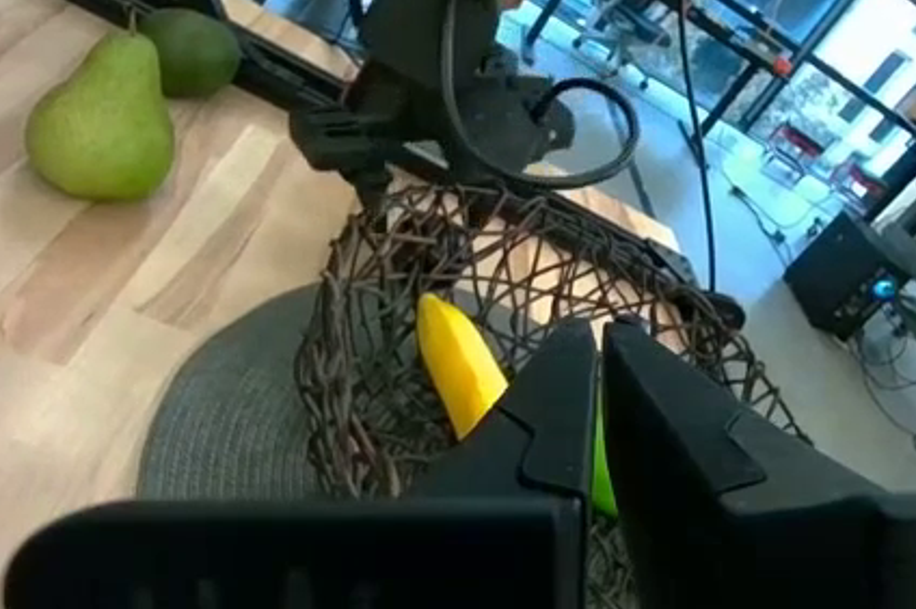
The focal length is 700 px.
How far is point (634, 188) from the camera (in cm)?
349.6
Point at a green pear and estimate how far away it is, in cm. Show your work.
Pixel: (100, 130)
Endpoints: (83, 61), (111, 199)
Span in pixels = √((111 - 83)² + (199 - 61)²) = 141 px
Real span ≈ 7.7 cm
Depth = focal length × real span / span in pixels = 700 × 7.7 / 141 = 38.2 cm
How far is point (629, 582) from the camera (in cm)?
40.4
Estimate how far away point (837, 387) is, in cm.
293.0
